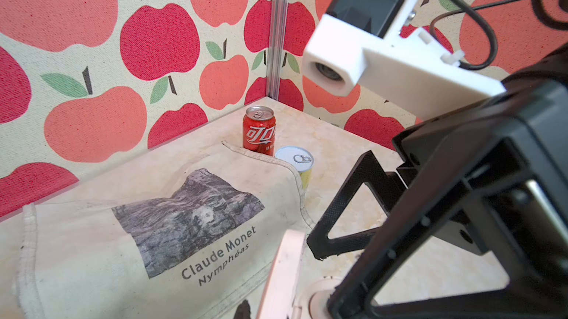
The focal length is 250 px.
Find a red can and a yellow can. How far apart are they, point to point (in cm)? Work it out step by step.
Red can: pixel (259, 119), depth ≈ 45.5 cm
Yellow can: pixel (293, 155), depth ≈ 47.6 cm
Offset in the image plane ≈ 8.9 cm
Depth offset = 47.6 - 45.5 = 2.1 cm
Straight-line distance = √(offset in the image plane² + depth offset²) = √(8.9² + 2.1²) = 9.1 cm
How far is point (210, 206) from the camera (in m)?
0.334
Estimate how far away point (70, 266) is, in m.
0.239
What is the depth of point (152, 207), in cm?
34.8
